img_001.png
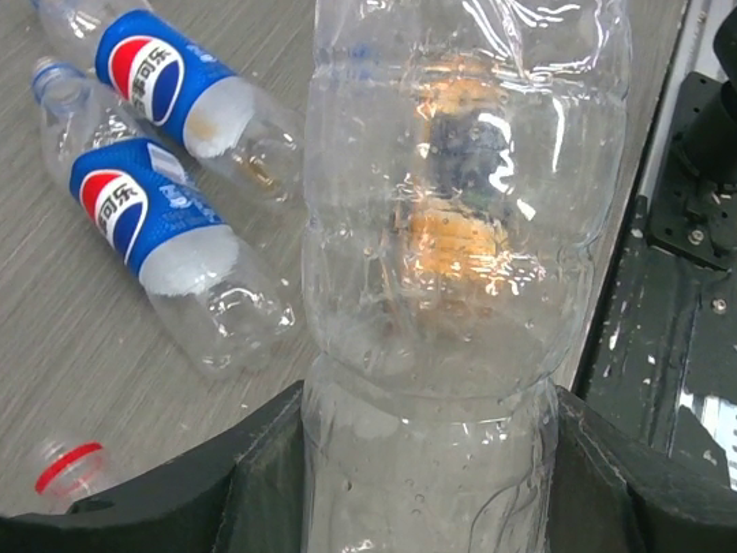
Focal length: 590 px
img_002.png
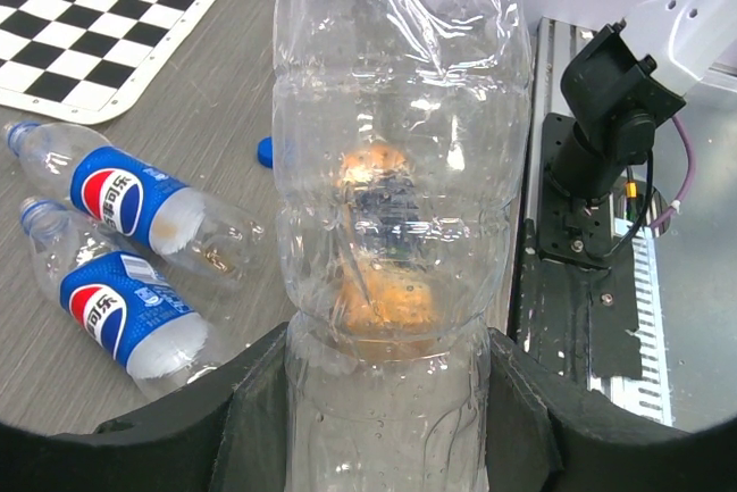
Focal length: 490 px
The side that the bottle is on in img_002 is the left.
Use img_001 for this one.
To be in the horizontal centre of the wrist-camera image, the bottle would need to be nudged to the right.
